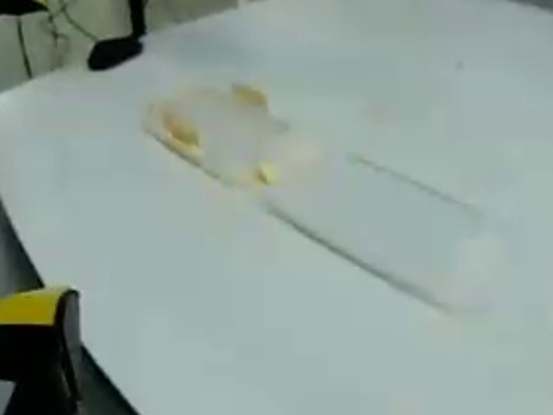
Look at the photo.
<question>What is the depth value of the point at <320, 176>? Answer in centimetres. Answer in a sentence.</question>
<answer>The estimated depth of the point at <320, 176> from the camera is 38.4 cm.</answer>
<question>I want the one farther from the camera, the point at <459, 89> or the point at <374, 362>. Answer in a sentence.</question>
<answer>Of the point at <459, 89> and the point at <374, 362>, the one with the larger depth is the point at <459, 89>.</answer>
<question>The point at <411, 376> is less than 10 cm from camera, true? (yes/no)</question>
<answer>no</answer>
<question>The point at <502, 380> or the point at <380, 297>: which one is nearer the camera? Answer in a sentence.</question>
<answer>Between the point at <502, 380> and the point at <380, 297>, the one closer to the camera is the point at <502, 380>.</answer>
<question>What's the range from the camera to the point at <208, 352>? Answer in centimetres. Answer in a sentence.</question>
<answer>The point at <208, 352> has a depth from the camera of 25.8 cm.</answer>
